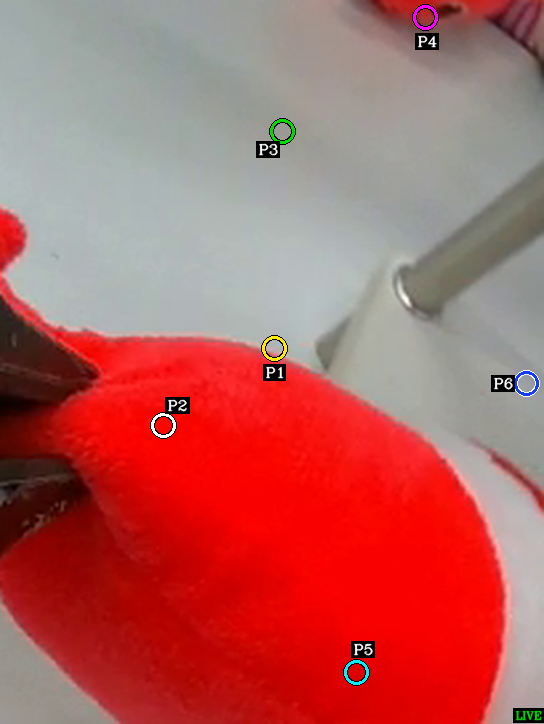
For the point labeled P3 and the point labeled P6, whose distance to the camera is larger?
the point labeled P3
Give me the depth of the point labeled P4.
approximately 28.3 in
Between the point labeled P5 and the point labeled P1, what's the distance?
approximately 15.4 in
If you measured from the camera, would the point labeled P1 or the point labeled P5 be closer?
the point labeled P5
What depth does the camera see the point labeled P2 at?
approximately 5.1 in
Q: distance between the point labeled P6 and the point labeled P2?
approximately 16.6 in
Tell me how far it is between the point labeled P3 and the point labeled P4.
approximately 6.7 in
